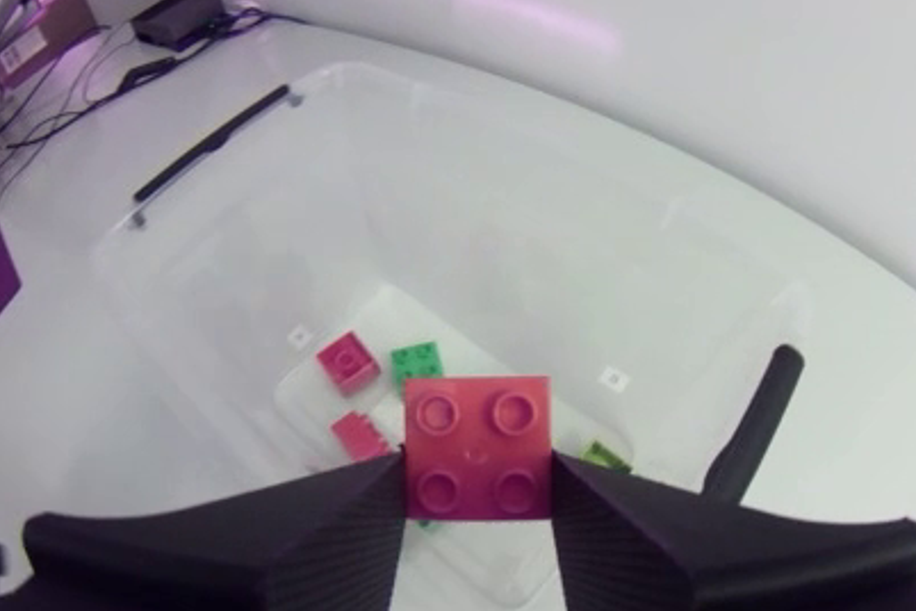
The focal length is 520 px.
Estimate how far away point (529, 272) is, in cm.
28.2
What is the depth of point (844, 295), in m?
0.38
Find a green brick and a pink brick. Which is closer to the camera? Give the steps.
Green brick: at (411, 359), depth ≈ 33.9 cm
Pink brick: at (477, 420), depth ≈ 10.3 cm
Depths: 10.3 < 33.9
Answer: pink brick
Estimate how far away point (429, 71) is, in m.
0.57
